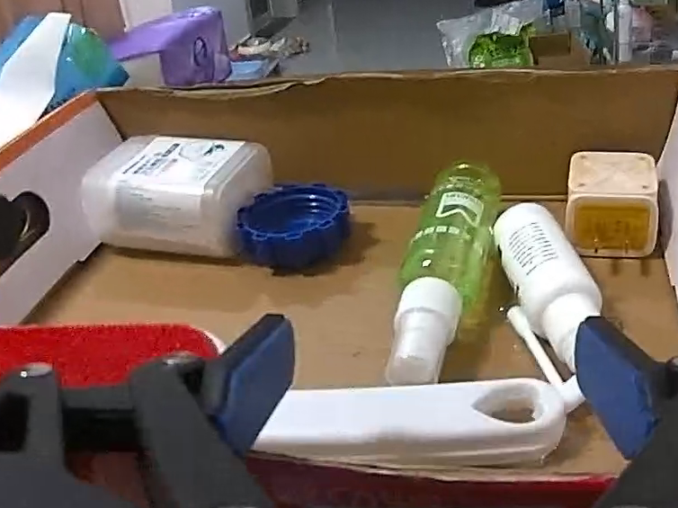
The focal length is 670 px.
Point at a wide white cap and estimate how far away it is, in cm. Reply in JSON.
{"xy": [426, 318], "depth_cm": 22.6}
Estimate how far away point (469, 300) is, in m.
0.241
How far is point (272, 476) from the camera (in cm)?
11.6
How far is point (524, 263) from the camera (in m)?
0.250
